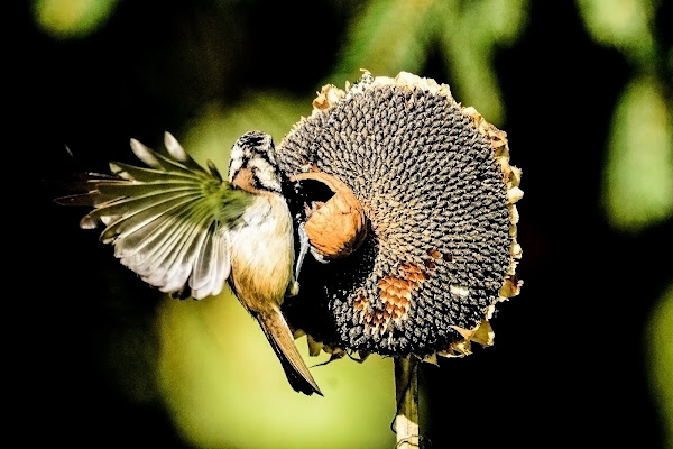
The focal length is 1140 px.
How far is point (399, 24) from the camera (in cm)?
66.7
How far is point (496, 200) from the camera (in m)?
0.513
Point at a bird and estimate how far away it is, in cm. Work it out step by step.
Location: (206, 230)
Edges: (110, 163), (321, 392)
Span in the image = √((321 - 110)² + (392 - 163)²) = 311 px
True span ≈ 11.8 cm
Distance = focal length · true span / span in the image = 1140 · 11.8 / 311 = 43.3 cm
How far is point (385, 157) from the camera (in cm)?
51.2
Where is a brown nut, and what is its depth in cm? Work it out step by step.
Location: (334, 219)
Edges: (324, 173), (343, 256)
Span in the image = √((343 - 324)² + (256 - 173)²) = 85 px
True span ≈ 3.6 cm
Distance = focal length · true span / span in the image = 1140 · 3.6 / 85 = 48.3 cm
